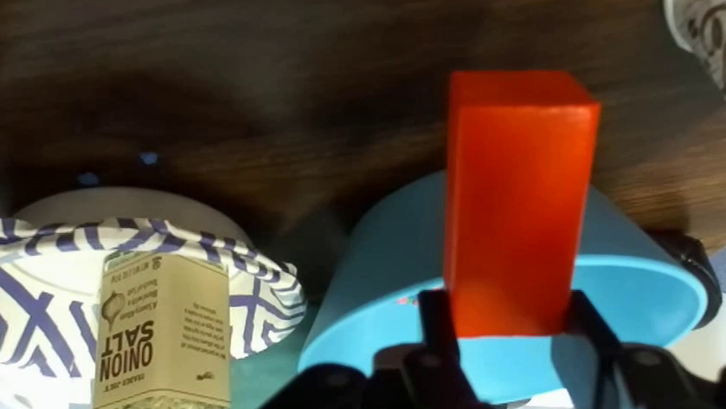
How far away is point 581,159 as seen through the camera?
14.1cm

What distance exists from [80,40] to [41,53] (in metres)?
0.013

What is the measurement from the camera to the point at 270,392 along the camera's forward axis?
1.047ft

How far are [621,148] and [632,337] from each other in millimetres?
104

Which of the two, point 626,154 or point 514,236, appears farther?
point 626,154

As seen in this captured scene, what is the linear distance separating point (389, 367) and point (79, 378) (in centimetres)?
23.8

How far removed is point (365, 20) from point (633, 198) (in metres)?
0.171

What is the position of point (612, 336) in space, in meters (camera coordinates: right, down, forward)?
(0.055, 0.029, 0.135)

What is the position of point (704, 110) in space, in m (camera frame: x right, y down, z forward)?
(0.134, -0.037, 0.246)

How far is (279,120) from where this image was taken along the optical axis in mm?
229

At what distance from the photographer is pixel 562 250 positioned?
14.9 cm

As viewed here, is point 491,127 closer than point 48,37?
Yes

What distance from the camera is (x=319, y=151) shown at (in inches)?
9.65

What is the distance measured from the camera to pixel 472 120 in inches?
5.43

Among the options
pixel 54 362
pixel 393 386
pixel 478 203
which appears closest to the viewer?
pixel 393 386

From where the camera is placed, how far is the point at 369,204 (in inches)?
11.02

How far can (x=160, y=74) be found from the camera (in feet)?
0.676

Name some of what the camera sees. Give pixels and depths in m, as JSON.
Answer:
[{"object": "salt jar", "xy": [163, 347], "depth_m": 0.248}, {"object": "red block", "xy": [522, 210], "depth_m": 0.145}]
